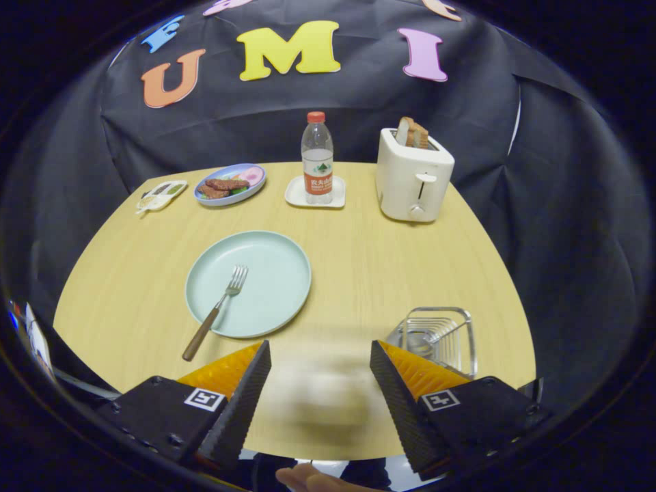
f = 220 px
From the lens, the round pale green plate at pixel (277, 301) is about 0.31 m away.
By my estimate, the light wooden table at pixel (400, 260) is 0.37 m from the camera.
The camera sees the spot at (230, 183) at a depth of 0.53 m.
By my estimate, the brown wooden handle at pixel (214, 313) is 0.26 m from the camera.
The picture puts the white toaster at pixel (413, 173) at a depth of 0.35 m.
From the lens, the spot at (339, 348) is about 0.26 m away.
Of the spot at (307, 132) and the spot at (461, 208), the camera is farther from the spot at (461, 208).
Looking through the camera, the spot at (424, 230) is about 0.42 m away.
